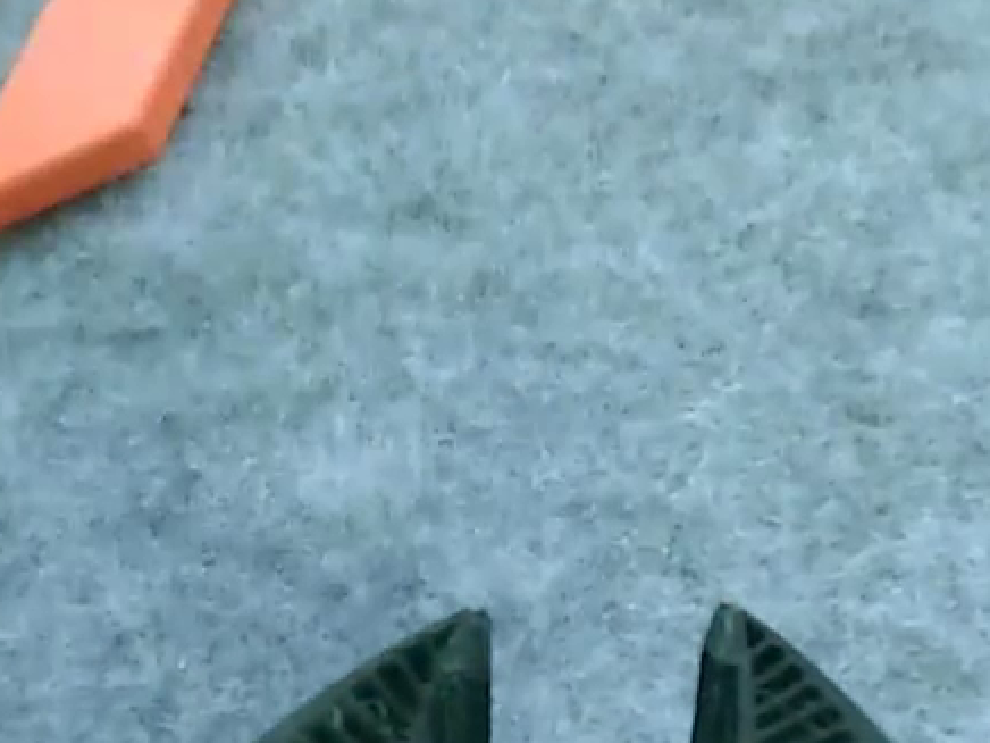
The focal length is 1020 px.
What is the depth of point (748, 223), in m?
0.161
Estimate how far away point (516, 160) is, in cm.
16.7
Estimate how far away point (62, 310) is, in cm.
16.4
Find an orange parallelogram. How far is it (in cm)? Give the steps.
Position in the image: (105, 57)
Edge pixels: (32, 30), (182, 107)
Apparent size = √((182 − 32)² + (107 − 30)²) = 169 px
True size ≈ 2.8 cm
Distance = focal length × true size / apparent size = 1020 × 2.8 / 169 = 16.9 cm
